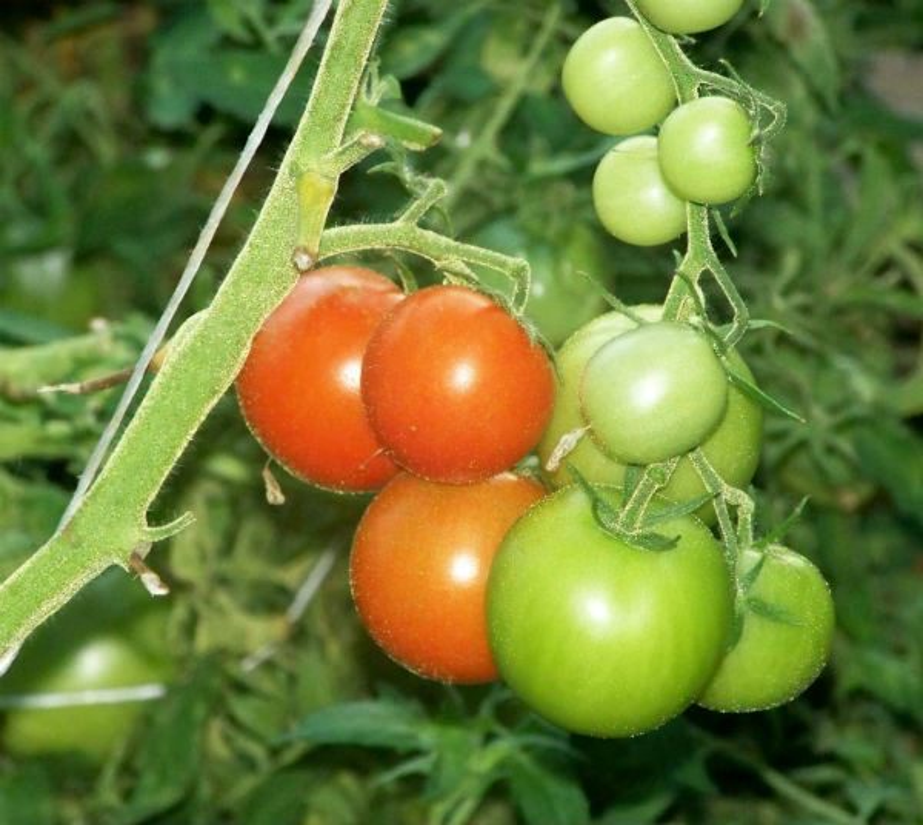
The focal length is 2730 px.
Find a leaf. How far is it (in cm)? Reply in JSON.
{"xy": [366, 725], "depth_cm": 96.7}
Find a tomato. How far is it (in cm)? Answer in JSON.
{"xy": [605, 617], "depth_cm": 63.5}
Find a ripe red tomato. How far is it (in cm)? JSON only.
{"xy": [319, 379], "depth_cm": 69.1}
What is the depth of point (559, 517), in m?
0.64
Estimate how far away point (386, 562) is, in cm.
68.3
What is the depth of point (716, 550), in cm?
64.6
